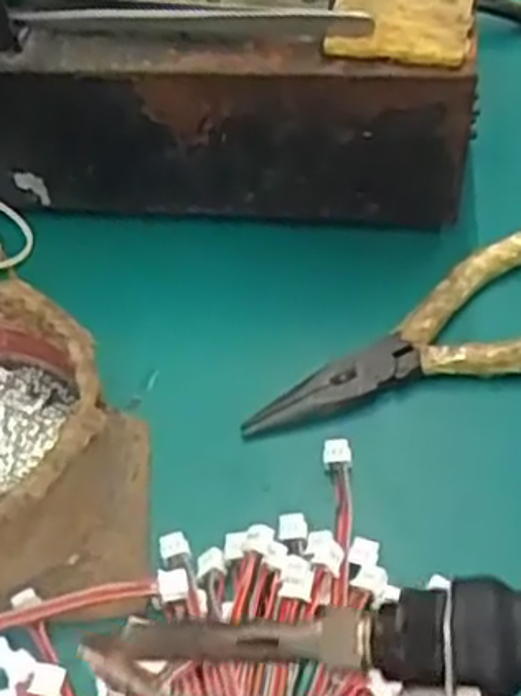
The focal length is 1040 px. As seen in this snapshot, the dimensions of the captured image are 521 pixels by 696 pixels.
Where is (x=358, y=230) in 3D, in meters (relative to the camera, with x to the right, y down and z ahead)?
(0.034, -0.042, 0.367)

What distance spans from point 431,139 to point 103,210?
118mm

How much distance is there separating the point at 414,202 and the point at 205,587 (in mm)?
151

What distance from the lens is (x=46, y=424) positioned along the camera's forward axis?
0.32 meters

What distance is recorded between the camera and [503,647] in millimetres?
190

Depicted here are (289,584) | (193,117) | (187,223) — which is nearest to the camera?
(289,584)

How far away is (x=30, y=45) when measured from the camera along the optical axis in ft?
1.07

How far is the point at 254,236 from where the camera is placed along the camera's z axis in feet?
1.22

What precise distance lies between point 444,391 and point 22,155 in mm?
161

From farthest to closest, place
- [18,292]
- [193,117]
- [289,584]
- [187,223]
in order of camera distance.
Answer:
[187,223] → [193,117] → [18,292] → [289,584]

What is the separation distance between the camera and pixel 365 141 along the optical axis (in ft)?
1.09

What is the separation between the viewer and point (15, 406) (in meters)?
0.32

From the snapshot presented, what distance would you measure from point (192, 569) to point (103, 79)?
151 millimetres

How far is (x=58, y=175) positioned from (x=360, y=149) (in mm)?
105

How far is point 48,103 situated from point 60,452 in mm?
124

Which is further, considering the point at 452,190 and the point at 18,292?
the point at 452,190

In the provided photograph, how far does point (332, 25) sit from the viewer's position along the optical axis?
0.31m

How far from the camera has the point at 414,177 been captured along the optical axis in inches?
13.59

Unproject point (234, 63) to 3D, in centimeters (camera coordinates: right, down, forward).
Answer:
(-0.8, -8.7, 31.8)

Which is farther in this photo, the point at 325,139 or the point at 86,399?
the point at 325,139

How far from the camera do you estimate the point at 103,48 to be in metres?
0.32

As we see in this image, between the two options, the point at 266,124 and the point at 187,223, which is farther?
the point at 187,223

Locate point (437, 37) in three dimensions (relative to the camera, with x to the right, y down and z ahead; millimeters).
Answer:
(53, -93, 311)
